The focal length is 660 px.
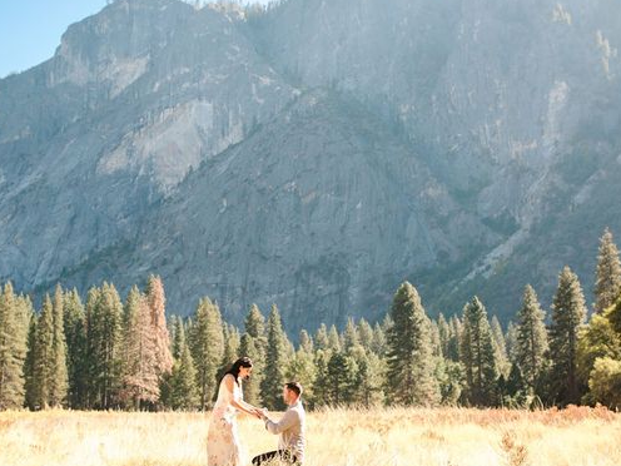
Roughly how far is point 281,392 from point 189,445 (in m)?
65.3

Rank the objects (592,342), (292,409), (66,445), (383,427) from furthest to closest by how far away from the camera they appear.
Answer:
(592,342) > (383,427) > (66,445) > (292,409)

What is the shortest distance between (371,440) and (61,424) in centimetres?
1148

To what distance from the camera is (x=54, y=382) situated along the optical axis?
7664 centimetres

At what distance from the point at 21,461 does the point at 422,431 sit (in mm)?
10265

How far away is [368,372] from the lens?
79.4 meters

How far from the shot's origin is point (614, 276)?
72.0m

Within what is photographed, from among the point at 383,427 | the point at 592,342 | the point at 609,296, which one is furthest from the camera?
the point at 609,296

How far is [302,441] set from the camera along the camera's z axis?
1183cm

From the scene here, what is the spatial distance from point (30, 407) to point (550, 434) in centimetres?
7284

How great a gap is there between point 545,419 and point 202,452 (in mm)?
11617

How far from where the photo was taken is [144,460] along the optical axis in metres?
12.5

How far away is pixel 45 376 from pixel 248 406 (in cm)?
7260

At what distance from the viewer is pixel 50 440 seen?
50.8ft

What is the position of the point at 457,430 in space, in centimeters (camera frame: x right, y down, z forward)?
(385, 517, 1776)

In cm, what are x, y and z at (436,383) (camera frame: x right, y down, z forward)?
(1437, 1726, 7728)

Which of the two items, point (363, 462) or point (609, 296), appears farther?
point (609, 296)

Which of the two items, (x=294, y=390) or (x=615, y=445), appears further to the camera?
(x=615, y=445)

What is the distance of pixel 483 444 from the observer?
15.1 meters

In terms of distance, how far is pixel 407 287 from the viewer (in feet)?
226

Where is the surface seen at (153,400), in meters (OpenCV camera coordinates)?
(-17.94, 19.02, 75.73)

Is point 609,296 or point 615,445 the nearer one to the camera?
point 615,445

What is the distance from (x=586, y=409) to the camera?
76.3ft
